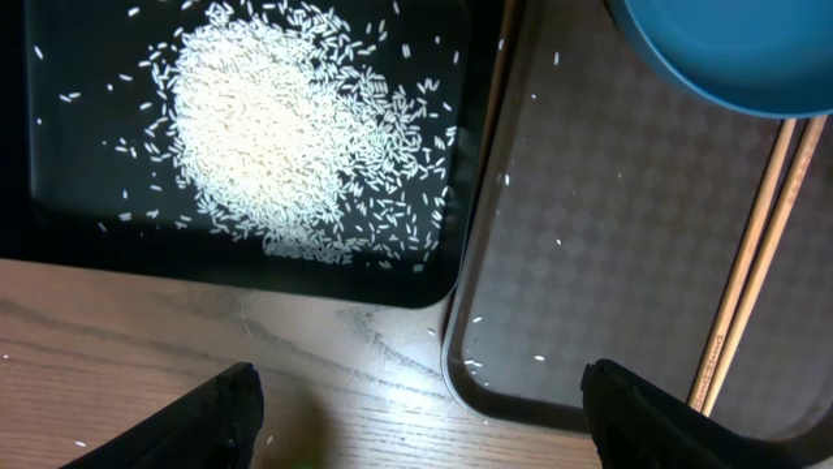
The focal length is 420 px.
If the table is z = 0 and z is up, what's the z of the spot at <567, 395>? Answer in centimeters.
Its height is 0.0 cm.
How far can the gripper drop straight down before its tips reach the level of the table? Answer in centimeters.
I'd estimate 17.4 cm.
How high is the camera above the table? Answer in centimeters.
It's 26.1 cm up.
